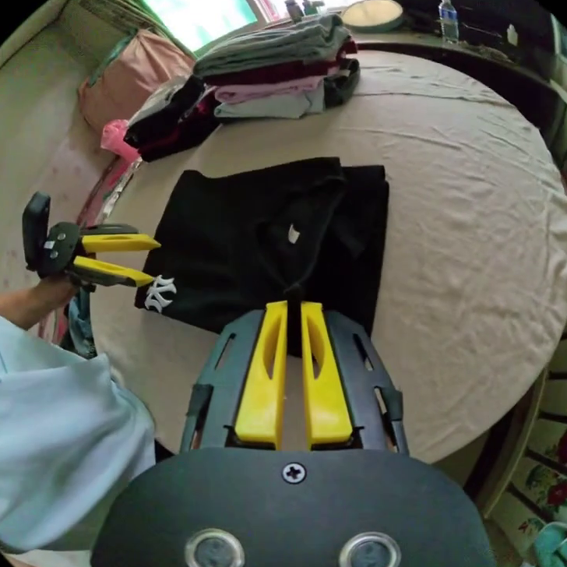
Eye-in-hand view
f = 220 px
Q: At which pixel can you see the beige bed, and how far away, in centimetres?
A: (460, 222), 27.4 cm
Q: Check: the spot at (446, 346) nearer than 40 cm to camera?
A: Yes
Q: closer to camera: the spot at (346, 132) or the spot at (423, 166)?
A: The spot at (423, 166), by the look of it.
